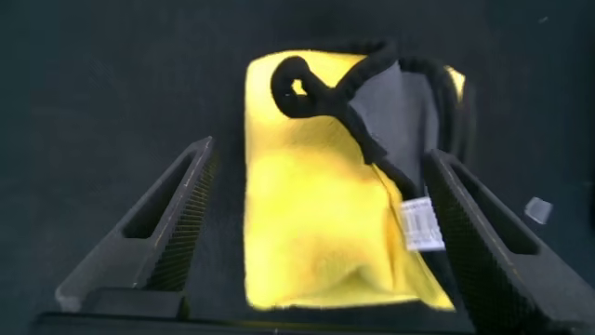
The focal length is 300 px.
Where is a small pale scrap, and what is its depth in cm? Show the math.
Position in the image: (537, 208)
Edges: (527, 205), (549, 215)
Apparent size = sqrt((549 - 527)^2 + (215 - 205)^2) = 24 px
Real size ≈ 1.8 cm
Depth = focal length * real size / apparent size = 300 * 1.8 / 24 = 22.5 cm
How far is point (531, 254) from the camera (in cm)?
7.9
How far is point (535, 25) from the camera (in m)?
0.252
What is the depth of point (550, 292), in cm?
6.8
